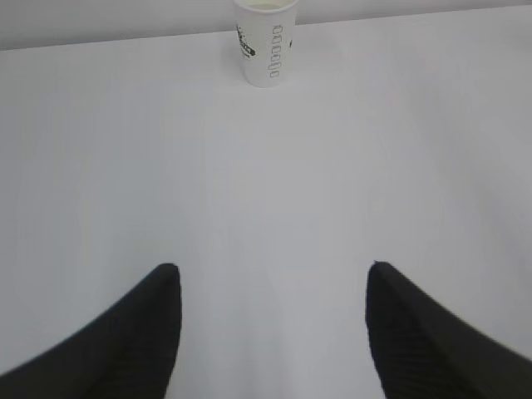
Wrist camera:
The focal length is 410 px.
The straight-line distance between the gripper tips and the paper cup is 17 inches.
